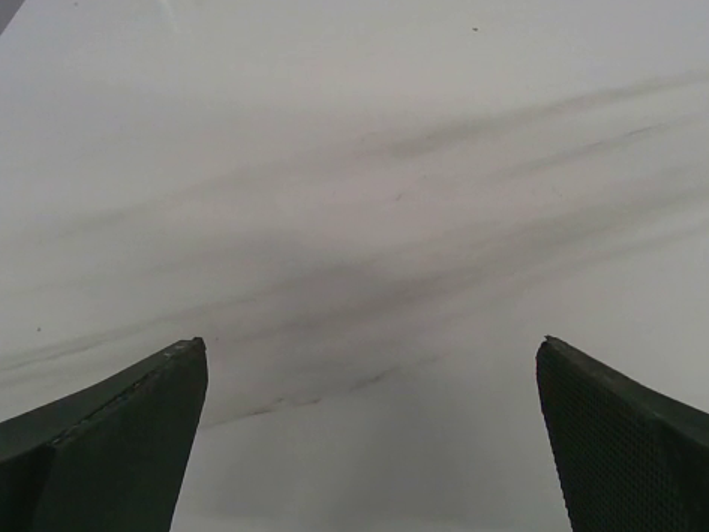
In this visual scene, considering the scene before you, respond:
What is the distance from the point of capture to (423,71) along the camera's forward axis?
0.903 feet

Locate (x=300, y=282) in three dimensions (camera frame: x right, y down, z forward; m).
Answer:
(-0.020, 0.006, 0.223)

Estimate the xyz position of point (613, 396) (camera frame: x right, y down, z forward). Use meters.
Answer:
(0.045, 0.023, 0.101)

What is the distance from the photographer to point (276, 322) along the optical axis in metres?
0.215

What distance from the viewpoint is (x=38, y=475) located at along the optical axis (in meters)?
0.073

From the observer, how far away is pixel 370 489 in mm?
184

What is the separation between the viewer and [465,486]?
18.2 cm

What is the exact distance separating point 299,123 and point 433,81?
0.215ft

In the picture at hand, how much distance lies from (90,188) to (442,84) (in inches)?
6.42

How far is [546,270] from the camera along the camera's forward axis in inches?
8.60

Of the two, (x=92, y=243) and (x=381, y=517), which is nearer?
(x=381, y=517)

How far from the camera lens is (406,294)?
0.712 ft

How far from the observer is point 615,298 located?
0.211 metres

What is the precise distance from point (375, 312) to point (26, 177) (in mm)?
170

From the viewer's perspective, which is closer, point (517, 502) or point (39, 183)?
point (517, 502)

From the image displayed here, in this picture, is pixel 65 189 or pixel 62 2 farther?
pixel 62 2

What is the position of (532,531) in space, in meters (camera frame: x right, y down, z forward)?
(0.054, 0.081, 0.174)

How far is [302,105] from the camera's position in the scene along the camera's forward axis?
27.1 centimetres

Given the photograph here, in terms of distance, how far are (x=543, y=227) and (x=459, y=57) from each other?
0.329 ft

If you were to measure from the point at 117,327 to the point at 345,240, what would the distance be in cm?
9.2

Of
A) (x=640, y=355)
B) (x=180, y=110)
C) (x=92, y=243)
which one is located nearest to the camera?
(x=640, y=355)

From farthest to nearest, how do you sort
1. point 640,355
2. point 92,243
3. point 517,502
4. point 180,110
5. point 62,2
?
point 62,2, point 180,110, point 92,243, point 640,355, point 517,502

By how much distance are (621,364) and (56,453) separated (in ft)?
0.588
